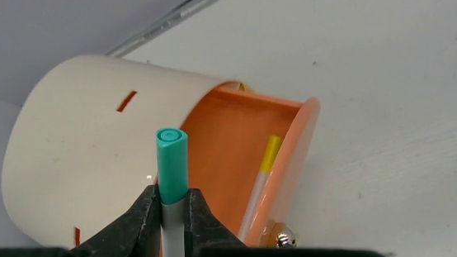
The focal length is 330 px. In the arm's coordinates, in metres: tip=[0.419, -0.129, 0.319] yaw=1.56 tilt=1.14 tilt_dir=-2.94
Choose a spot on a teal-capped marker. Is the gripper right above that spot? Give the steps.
Teal-capped marker: pixel (170, 159)
Spot straight below the gripper: (243, 209)
Gap right in the image ≈ 0.011 m, after correcting for the viewing angle (in raw pixels, the point is left of the landing spot)
Gap up in the image ≈ 0.010 m
Image right, in the arm's axes = (cos(yaw), sin(yaw)) = (cos(1.56), sin(1.56)) = (0.011, 1.000)
Image up, in the arm's axes = (-sin(yaw), cos(yaw)) = (-1.000, 0.011)
Move = gap right × image right + gap up × image up = 0.011 × (0.011, 1.000) + 0.010 × (-1.000, 0.011) = (-0.010, 0.011) m
Goal = tip + move = (0.419, -0.129) + (-0.010, 0.011) = (0.409, -0.118) m
Distance to move = √((-0.010)² + 0.011²) = 0.015 m
Lined up (within 0.02 m)? 0.015 < 0.02, so yes
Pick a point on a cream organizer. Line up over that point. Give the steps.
Cream organizer: pixel (86, 122)
Spot straight below the gripper: (243, 209)
Gap right in the image ≈ -0.107 m
Gap up in the image ≈ 0.066 m
Image right, in the arm's axes = (cos(yaw), sin(yaw)) = (cos(1.56), sin(1.56)) = (0.011, 1.000)
Image up, in the arm's axes = (-sin(yaw), cos(yaw)) = (-1.000, 0.011)
Move = gap right × image right + gap up × image up = -0.107 × (0.011, 1.000) + 0.066 × (-1.000, 0.011) = (-0.067, -0.106) m
Goal = tip + move = (0.419, -0.129) + (-0.067, -0.106) = (0.352, -0.235) m
Distance to move = √((-0.067)² + (-0.106)²) = 0.125 m
Lined up already (within 0.02 m)? 0.125 ≥ 0.02, so no
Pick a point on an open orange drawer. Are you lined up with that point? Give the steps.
Open orange drawer: pixel (302, 147)
Spot straight below the gripper: (243, 209)
Gap right in the image ≈ 0.050 m
Gap up in the image ≈ 0.041 m
Image right, in the arm's axes = (cos(yaw), sin(yaw)) = (cos(1.56), sin(1.56)) = (0.011, 1.000)
Image up, in the arm's axes = (-sin(yaw), cos(yaw)) = (-1.000, 0.011)
Move = gap right × image right + gap up × image up = 0.050 × (0.011, 1.000) + 0.041 × (-1.000, 0.011) = (-0.040, 0.050) m
Goal = tip + move = (0.419, -0.129) + (-0.040, 0.050) = (0.379, -0.079) m
Distance to move = √((-0.040)² + 0.050²) = 0.064 m
Lined up (within 0.02 m)? 0.064 ≥ 0.02, so no
